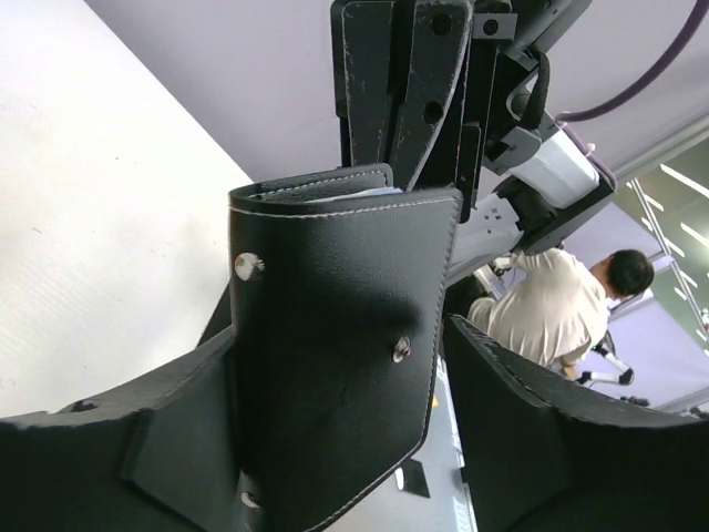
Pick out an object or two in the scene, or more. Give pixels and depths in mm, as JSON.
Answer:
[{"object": "card holder", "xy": [331, 333], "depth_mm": 110}]

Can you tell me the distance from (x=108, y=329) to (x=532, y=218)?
458 millimetres

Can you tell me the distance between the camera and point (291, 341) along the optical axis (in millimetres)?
105

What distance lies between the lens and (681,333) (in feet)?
11.58

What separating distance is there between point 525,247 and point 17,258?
50.9 cm

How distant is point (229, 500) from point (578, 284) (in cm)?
192.5

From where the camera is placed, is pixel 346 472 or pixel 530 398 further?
pixel 346 472

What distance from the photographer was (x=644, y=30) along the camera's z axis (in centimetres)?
63.0

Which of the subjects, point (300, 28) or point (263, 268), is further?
point (300, 28)

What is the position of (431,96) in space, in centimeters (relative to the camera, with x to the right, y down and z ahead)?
(3.0, -7.1, 17.5)

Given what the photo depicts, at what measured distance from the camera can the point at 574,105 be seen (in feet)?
2.27

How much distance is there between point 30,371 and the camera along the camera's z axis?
0.29 m

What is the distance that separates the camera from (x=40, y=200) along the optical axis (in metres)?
0.37

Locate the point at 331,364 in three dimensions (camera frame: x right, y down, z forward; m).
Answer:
(-0.006, 0.024, 0.113)

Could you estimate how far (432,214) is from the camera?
0.396 feet

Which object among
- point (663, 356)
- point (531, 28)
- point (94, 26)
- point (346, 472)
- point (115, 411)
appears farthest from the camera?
point (663, 356)

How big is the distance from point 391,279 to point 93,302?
33.7 cm

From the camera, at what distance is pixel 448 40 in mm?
169
